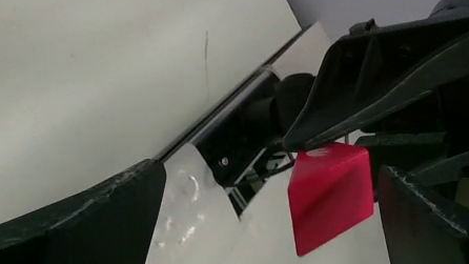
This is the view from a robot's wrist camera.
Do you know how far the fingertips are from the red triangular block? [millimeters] 26 mm.
